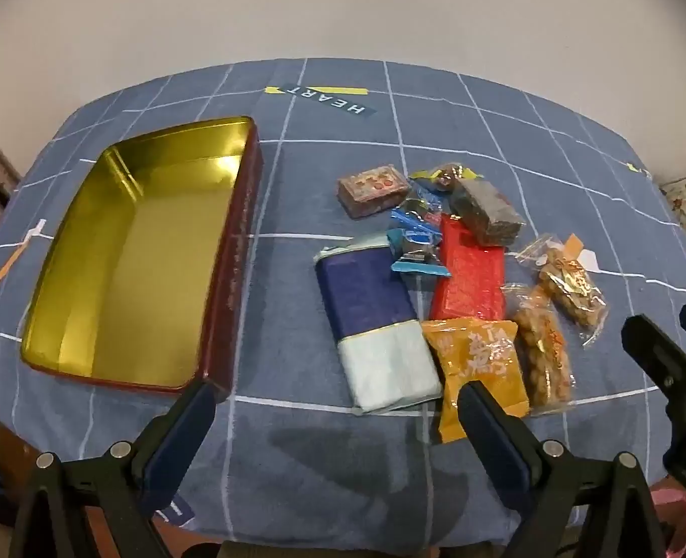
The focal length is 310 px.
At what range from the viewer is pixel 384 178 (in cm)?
24.2

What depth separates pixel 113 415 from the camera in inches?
6.46

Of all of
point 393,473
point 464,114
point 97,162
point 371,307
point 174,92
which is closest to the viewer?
point 393,473

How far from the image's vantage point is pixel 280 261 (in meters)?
0.229

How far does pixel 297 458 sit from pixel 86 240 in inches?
10.85

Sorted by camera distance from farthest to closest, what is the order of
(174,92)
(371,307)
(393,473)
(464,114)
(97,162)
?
(174,92) → (464,114) → (97,162) → (371,307) → (393,473)

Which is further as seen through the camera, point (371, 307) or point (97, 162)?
point (97, 162)

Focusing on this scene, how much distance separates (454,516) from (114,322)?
0.288m

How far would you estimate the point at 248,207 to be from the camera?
233 mm

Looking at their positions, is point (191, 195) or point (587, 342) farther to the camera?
point (191, 195)

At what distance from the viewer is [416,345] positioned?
185 millimetres

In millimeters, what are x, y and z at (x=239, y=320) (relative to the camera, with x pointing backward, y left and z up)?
(-205, 72, -29)

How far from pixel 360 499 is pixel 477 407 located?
0.111 m

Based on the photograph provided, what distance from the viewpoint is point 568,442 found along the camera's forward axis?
0.163 metres

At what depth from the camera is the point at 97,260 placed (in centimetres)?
22.7

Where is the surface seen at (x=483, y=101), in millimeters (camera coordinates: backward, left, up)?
(-373, -210, 267)

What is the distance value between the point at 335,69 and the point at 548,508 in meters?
0.516

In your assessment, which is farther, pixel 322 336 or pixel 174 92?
pixel 174 92

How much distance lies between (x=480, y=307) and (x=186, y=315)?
0.213 metres

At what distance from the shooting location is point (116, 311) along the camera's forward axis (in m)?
0.206

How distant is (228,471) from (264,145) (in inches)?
11.71

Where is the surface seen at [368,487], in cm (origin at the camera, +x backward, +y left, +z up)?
(-15.3, -1.6, -12.3)

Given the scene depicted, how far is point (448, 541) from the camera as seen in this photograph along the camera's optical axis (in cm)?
13.2
